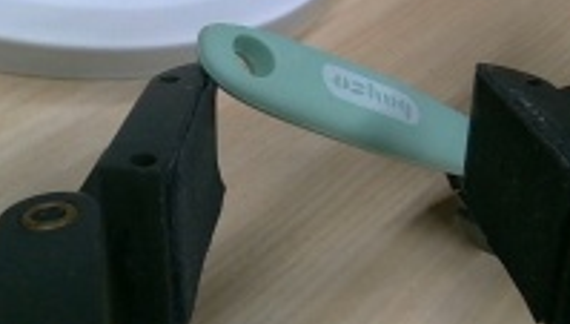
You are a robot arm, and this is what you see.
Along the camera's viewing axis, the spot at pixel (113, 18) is 145 mm out.
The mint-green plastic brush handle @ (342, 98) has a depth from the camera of 98 mm.
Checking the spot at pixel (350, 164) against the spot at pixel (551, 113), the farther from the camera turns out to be the spot at pixel (350, 164).
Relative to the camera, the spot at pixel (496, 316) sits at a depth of 167 mm.
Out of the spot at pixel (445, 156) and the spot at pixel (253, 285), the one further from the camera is the spot at pixel (253, 285).
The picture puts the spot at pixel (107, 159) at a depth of 77 mm.
